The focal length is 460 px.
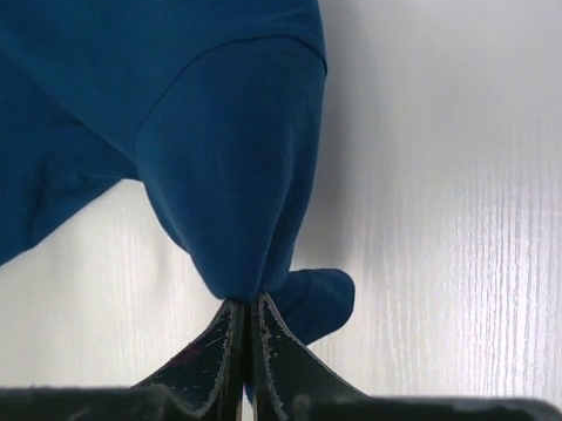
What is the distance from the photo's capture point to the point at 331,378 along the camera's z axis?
8.0cm

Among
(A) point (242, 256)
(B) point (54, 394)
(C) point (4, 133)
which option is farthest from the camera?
(C) point (4, 133)

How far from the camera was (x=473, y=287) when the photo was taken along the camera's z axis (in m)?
0.270

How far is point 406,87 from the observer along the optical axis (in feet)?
0.897

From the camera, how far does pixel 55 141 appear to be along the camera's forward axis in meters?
0.322

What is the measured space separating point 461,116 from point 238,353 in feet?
0.732

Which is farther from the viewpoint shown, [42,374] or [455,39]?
[42,374]

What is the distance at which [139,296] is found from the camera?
0.328 meters

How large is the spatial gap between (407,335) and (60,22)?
0.291 m

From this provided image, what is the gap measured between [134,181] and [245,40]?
5.45 inches

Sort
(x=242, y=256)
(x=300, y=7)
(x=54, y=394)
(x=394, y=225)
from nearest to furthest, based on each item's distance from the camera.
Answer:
1. (x=54, y=394)
2. (x=242, y=256)
3. (x=300, y=7)
4. (x=394, y=225)

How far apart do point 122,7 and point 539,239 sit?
271mm

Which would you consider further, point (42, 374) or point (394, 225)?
point (42, 374)

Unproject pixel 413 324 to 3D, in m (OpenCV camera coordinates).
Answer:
(0.081, 0.070, 0.280)

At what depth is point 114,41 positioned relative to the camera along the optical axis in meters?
0.274

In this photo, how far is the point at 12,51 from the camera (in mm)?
302

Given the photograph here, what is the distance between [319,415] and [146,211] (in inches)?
12.07

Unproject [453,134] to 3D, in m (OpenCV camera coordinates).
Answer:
(0.098, -0.043, 0.268)

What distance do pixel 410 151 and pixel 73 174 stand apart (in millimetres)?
229

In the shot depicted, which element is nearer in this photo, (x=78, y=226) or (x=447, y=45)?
(x=447, y=45)

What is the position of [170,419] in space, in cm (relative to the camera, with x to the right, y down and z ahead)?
(-0.8, 1.5, 3.2)

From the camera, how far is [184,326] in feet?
1.050

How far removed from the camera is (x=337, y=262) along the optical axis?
0.950 ft
